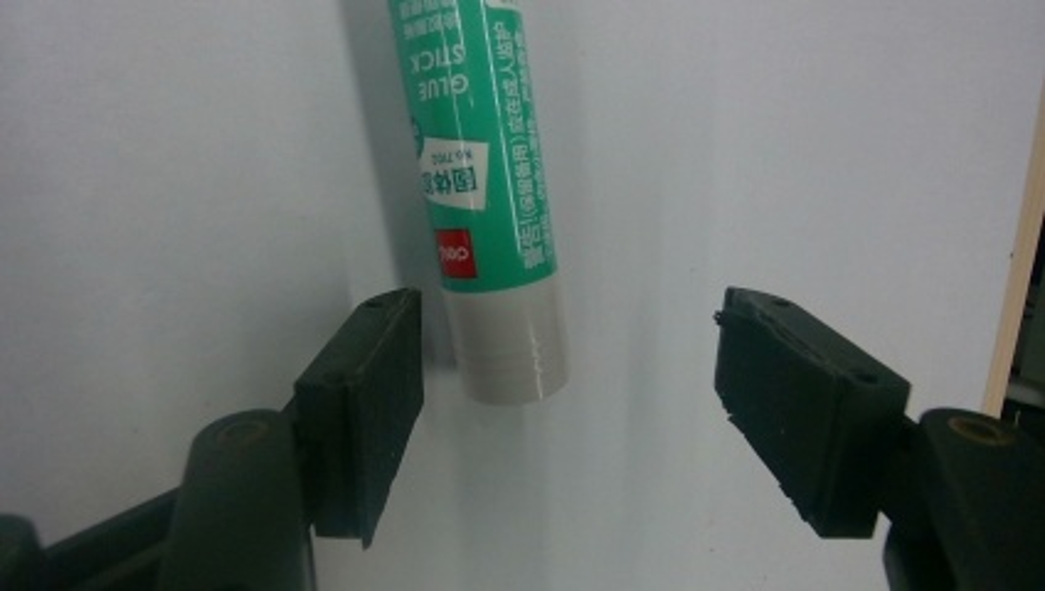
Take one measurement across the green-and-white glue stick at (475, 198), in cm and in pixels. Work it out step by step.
Actual span ≈ 2.3 cm
Endpoints: (430, 207), (546, 185)
Apparent span = √((546 − 430)² + (207 − 185)²) = 118 px
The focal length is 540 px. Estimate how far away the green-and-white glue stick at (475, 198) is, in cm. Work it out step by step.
Distance from the camera = focal length × actual span / apparent span = 540 × 2.3 / 118 = 10.5 cm
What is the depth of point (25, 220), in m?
0.089
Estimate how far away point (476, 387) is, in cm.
11.4
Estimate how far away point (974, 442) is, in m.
0.060
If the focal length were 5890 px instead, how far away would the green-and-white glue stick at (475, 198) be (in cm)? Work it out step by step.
Distance from the camera = focal length × actual span / apparent span = 5890 × 2.3 / 118 = 114.8 cm
